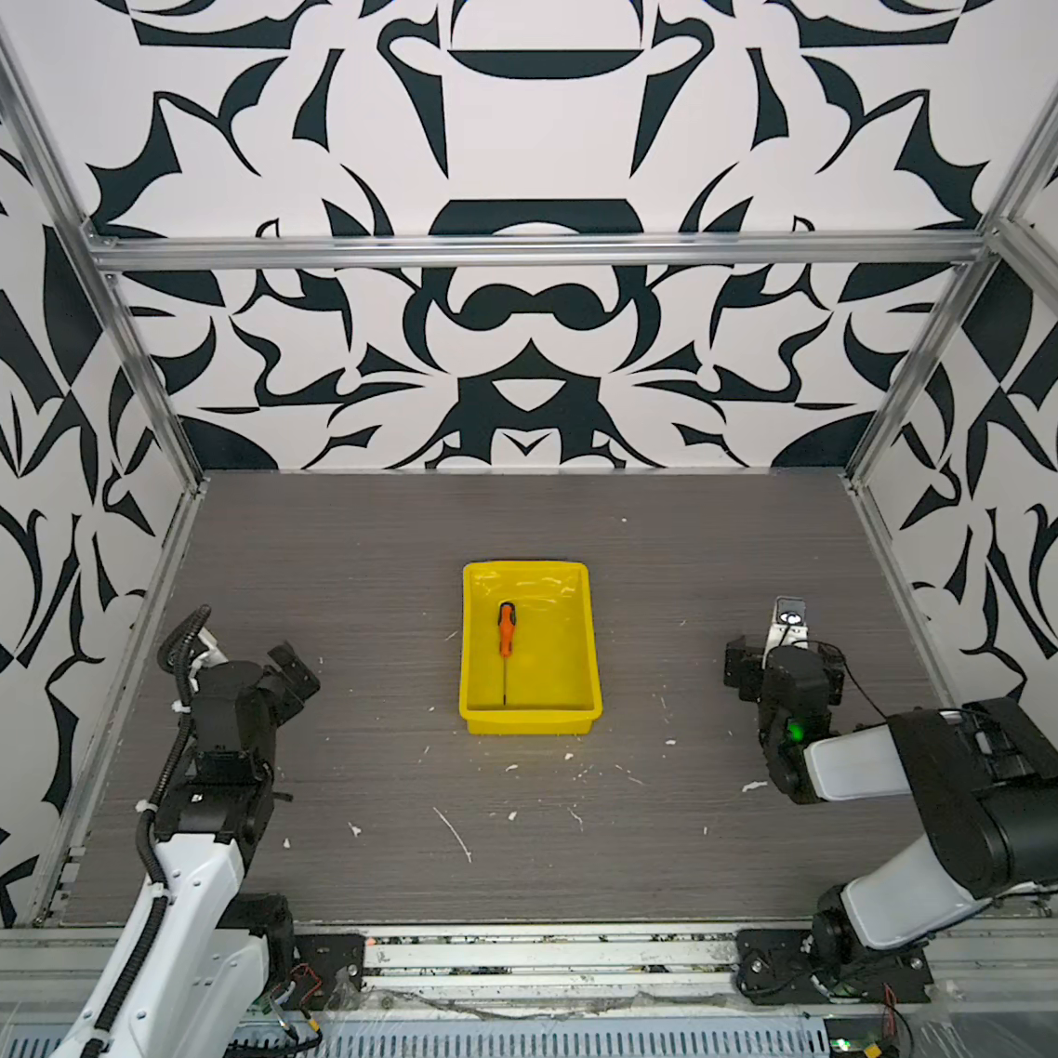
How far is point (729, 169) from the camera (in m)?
0.894
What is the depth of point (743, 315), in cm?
106.0
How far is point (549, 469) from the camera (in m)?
1.263
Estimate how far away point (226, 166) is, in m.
0.881
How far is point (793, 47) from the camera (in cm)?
79.2
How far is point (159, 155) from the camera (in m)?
0.870
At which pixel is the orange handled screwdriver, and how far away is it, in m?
(506, 617), 1.019 m
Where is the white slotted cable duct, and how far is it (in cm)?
(689, 1043), 71.6 cm
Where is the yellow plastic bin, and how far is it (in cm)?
(528, 659), 99.6 cm
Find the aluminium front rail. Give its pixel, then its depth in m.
(998, 969), 0.769 m
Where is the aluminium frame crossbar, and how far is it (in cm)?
(98, 250), 93.3 cm
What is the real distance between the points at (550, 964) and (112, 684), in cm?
72.4
